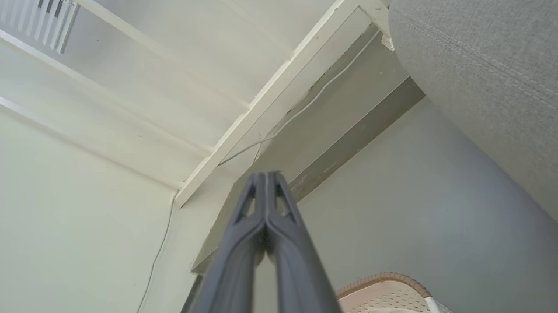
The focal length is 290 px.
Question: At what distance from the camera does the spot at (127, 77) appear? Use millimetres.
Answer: Approximately 914 millimetres.

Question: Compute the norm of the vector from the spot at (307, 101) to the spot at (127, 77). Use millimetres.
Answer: About 606 millimetres.

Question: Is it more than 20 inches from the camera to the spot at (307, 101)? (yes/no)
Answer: yes

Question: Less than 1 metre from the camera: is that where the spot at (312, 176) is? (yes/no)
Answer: yes

